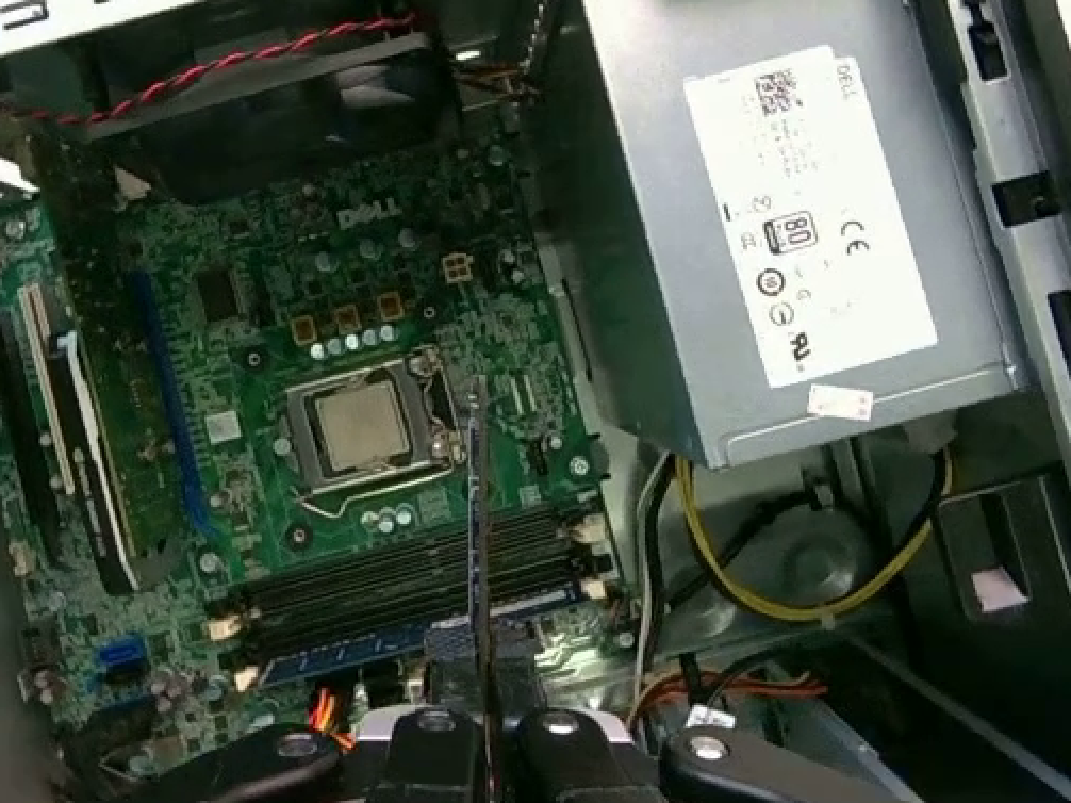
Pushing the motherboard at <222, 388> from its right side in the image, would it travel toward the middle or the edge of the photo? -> the edge
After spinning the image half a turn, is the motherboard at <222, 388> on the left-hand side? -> no
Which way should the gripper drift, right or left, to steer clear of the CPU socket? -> right
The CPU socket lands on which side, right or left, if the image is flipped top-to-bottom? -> left
